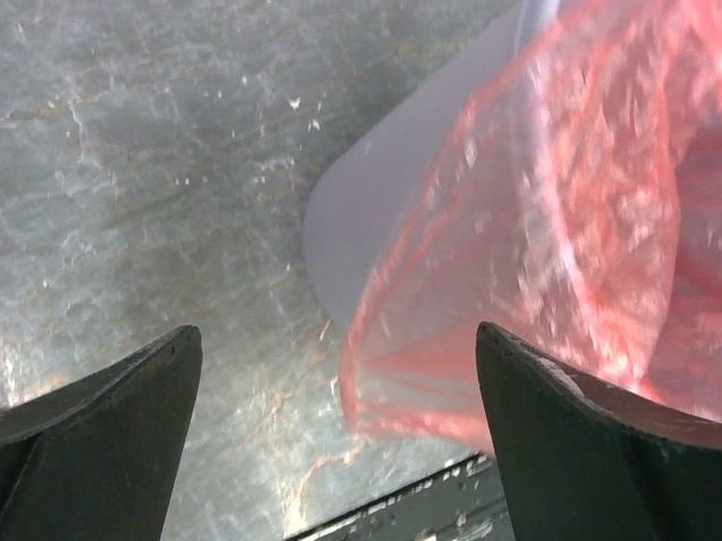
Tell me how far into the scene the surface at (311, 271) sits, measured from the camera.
400 mm or so.
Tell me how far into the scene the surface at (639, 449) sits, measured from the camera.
68 mm or so.
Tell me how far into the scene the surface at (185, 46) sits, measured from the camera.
375 mm or so.
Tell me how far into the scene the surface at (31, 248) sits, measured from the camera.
314 mm or so.
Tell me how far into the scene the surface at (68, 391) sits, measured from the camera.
91 mm or so.
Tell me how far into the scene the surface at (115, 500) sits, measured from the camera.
90 mm or so.
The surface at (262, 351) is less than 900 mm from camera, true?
yes
